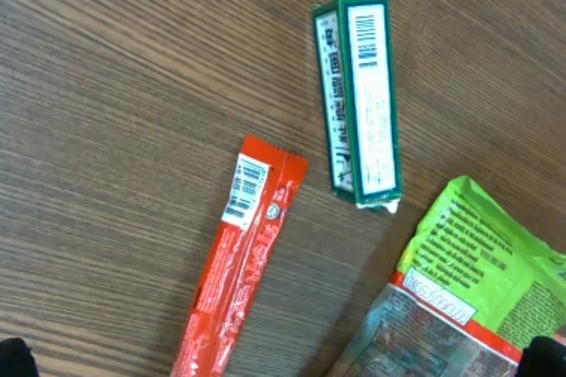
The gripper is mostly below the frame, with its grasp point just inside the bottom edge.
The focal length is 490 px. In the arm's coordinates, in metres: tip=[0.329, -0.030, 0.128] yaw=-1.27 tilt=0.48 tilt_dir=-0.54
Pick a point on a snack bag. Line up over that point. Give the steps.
Snack bag: at (270, 168)
Spot straight below the gripper: (167, 221)
Error right in the picture ~ 0.049 m
Error up in the picture ~ 0.023 m
Picture right, in the arm's axes = (cos(yaw), sin(yaw)) = (cos(-1.27), sin(-1.27)) = (0.296, -0.955)
Picture up, in the arm's axes = (-sin(yaw), cos(yaw)) = (0.955, 0.296)
Move = error right * picture right + error up * picture up = 0.049 * (0.296, -0.955) + 0.023 * (0.955, 0.296) = (0.036, -0.040) m
New position = tip + move = (0.329, -0.030) + (0.036, -0.040) = (0.365, -0.070) m
Distance to move = sqrt(0.036**2 + (-0.040)**2) = 0.054 m
Lined up before moving (within 0.02 m)? 0.054 >= 0.02, so no
